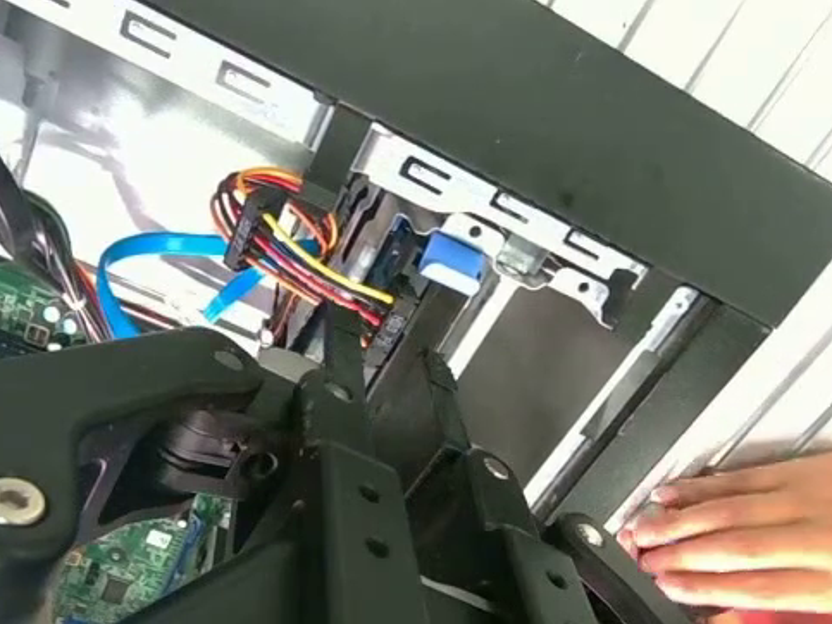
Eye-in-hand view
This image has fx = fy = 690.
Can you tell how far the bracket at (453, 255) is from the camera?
0.188 meters or so.
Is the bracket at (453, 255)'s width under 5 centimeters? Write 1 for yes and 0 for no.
1
